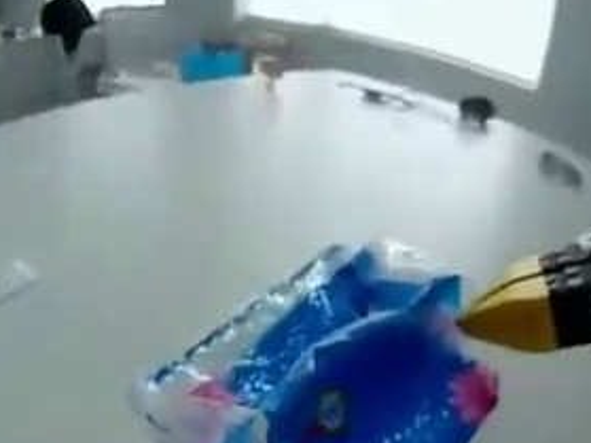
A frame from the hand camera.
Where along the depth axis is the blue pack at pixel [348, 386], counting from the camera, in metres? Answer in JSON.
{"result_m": 0.151}
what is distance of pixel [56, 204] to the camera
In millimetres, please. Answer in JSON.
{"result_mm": 489}
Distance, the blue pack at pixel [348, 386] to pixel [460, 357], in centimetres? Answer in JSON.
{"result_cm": 5.6}
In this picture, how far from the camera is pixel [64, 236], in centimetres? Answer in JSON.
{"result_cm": 42.9}
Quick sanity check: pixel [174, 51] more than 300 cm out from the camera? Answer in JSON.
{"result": false}
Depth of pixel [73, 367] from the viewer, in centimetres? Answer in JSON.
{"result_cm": 27.6}
